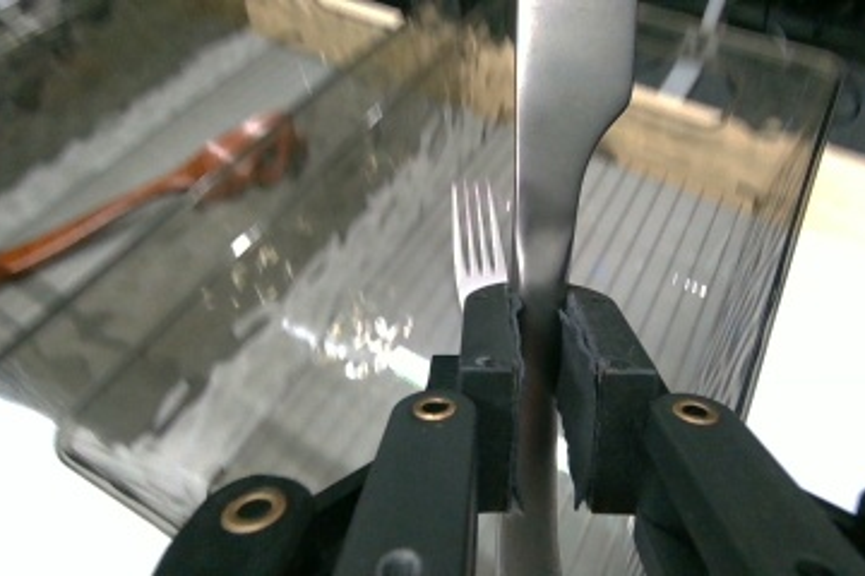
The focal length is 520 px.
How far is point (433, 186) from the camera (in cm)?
27.8
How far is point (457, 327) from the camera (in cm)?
23.2
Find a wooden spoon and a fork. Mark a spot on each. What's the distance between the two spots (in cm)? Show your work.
Wooden spoon: at (243, 159), depth: about 19.0 cm
Fork: at (481, 270), depth: about 24.9 cm
Offset in the image plane: about 9.5 cm
Depth offset = 24.9 - 19.0 = 5.9 cm
Distance = sqrt(offset in the image plane^2 + depth offset^2) = sqrt(9.5^2 + 5.9^2) = 11.2 cm
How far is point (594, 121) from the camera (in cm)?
8.9
